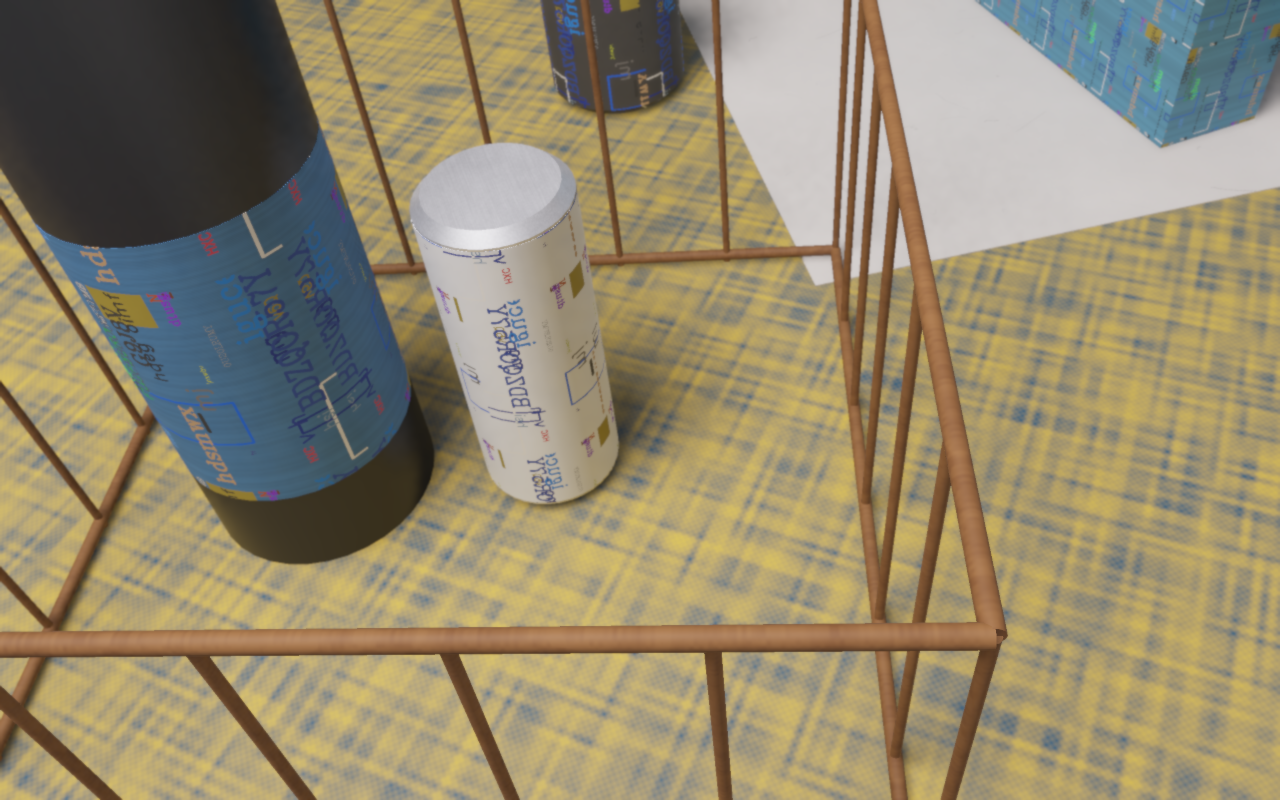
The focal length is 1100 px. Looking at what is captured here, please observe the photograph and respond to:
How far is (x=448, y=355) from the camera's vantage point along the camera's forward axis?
1.604 ft

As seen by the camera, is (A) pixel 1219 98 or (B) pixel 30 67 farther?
(A) pixel 1219 98

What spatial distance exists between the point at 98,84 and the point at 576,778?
0.794 ft

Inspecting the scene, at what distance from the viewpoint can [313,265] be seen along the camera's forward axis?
1.110 ft

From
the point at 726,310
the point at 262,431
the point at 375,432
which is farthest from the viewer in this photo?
the point at 726,310

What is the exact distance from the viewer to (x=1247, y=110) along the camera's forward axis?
0.542 metres

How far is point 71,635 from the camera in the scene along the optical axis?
0.691ft

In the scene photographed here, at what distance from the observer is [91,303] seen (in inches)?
13.03

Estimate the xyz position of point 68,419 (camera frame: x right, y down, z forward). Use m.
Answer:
(-0.251, 0.009, 0.484)

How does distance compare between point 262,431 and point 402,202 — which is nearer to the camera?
point 262,431

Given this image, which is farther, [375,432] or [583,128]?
[583,128]

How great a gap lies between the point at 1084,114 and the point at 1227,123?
6.6 cm

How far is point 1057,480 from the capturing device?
1.354 ft

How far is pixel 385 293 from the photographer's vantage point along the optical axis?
522 mm

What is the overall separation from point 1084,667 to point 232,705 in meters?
0.268

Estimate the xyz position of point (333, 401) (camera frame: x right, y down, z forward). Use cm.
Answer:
(-10.3, 0.1, 37.0)

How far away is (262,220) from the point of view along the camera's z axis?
0.316 m

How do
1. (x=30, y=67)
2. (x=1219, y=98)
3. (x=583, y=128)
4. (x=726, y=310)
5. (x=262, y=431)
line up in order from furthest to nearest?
(x=583, y=128) > (x=1219, y=98) > (x=726, y=310) > (x=262, y=431) > (x=30, y=67)

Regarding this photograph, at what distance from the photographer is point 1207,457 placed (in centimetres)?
41.3

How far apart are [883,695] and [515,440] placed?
15.3 cm

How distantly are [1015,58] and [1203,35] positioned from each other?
12.2cm

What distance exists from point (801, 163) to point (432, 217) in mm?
275

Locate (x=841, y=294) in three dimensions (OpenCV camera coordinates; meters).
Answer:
(0.088, -0.046, 0.483)
